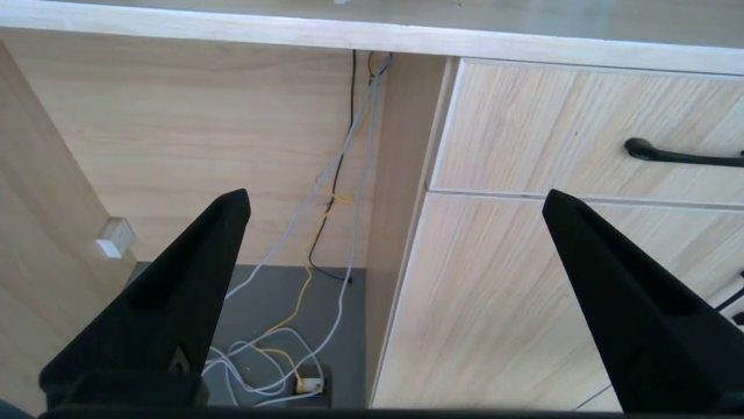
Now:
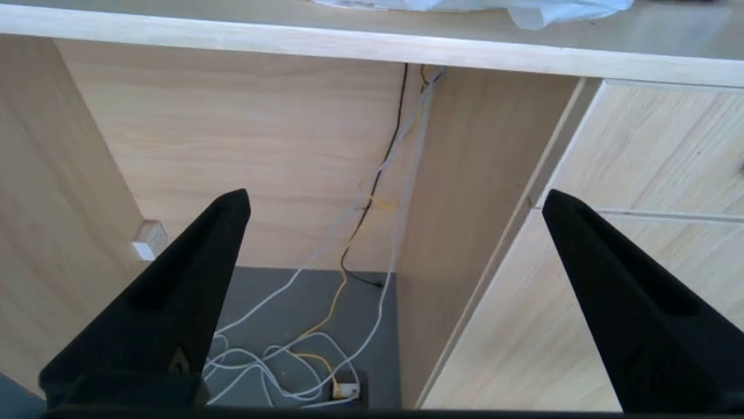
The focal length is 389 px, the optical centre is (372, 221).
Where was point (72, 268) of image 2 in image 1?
[27, 264]
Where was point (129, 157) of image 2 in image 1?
[89, 154]
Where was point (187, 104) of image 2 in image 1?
[141, 99]
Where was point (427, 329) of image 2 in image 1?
[376, 323]
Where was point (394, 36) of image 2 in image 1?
[239, 16]
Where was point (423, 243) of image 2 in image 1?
[377, 237]
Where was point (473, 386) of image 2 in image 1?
[418, 379]
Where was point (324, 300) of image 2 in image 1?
[293, 297]
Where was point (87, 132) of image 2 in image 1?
[41, 128]
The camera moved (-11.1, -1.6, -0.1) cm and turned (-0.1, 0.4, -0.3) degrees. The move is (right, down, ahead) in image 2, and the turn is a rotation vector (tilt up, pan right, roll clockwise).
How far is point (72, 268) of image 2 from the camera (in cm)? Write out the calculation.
Match in image 1: (27, 264)
Lens distortion: small
Without the rotation = (27, 264) rotated by (0.1, -0.4, 0.3) degrees = (22, 262)
Shift in x = 22 − 72 = -50 px
Pixels from centre = 22 − 372 = -350 px
Depth = (focal length × move right − pixels from centre × move ahead) ÷ shift = (389 × (-11.1) − (-350) × (-0.1)) ÷ (-50) = (-4317.9 − 35) ÷ (-50) = -4352.9 ÷ (-50) = 87.1 cm
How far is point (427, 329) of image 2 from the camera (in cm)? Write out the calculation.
Match in image 1: (376, 323)
Lens distortion: small
Without the rotation = (376, 323) rotated by (0.1, -0.4, 0.3) degrees = (373, 322)
Shift in x = 373 − 427 = -54 px
Pixels from centre = 373 − 372 = 1 px
Depth = (focal length × move right − pixels from centre × move ahead) ÷ shift = (389 × (-11.1) − 1 × (-0.1)) ÷ (-54) = (-4317.9 − (-0.1)) ÷ (-54) = -4317.8 ÷ (-54) = 80.0 cm
